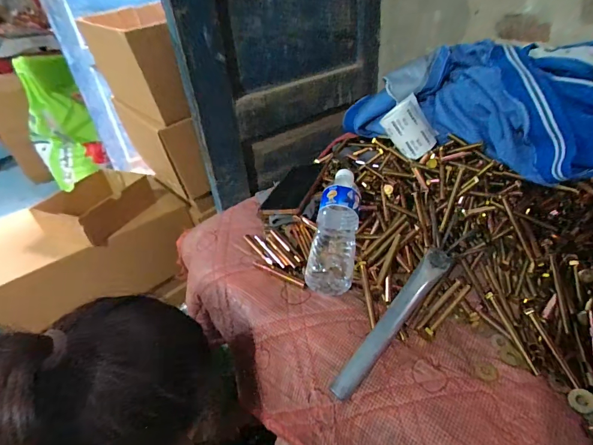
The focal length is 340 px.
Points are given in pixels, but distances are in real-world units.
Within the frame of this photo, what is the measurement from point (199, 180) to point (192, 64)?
0.764 ft

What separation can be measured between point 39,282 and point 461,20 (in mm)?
920

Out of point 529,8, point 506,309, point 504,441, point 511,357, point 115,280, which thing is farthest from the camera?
point 115,280

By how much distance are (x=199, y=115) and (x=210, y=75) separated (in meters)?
0.073

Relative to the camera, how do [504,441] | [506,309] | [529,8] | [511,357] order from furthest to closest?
[529,8]
[506,309]
[511,357]
[504,441]

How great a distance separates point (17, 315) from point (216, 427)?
0.412 m

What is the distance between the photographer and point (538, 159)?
447mm

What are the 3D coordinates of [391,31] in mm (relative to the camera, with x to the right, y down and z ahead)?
(210, -417, 727)

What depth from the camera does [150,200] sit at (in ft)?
2.656

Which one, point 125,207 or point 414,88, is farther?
point 125,207

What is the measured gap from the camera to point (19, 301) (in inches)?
25.99

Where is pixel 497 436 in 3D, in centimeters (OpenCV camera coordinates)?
(19.3, 20.5, 30.8)

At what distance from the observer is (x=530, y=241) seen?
0.441 meters

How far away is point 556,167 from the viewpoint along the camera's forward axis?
43.1 centimetres

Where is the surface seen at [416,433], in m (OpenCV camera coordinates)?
(0.119, 0.209, 0.326)

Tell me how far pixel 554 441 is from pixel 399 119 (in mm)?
454

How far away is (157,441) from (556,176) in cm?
56.3

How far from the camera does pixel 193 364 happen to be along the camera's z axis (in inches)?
14.75

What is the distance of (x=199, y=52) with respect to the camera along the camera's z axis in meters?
0.598

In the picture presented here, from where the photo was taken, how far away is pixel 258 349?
1.420ft

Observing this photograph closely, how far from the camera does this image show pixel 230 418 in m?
0.704

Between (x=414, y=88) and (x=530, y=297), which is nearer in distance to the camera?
(x=530, y=297)

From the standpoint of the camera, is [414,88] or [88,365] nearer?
[88,365]
